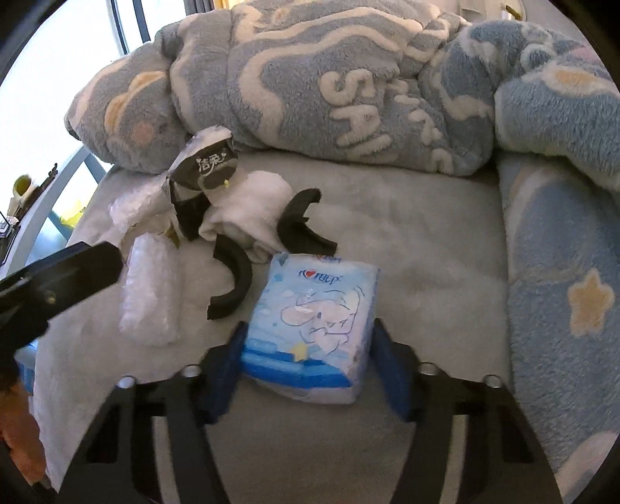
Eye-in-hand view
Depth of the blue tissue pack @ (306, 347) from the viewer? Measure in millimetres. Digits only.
93
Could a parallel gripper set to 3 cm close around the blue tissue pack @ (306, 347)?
no
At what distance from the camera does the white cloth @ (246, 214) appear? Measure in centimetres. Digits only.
13.0
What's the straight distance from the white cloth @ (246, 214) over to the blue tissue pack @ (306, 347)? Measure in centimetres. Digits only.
8.0
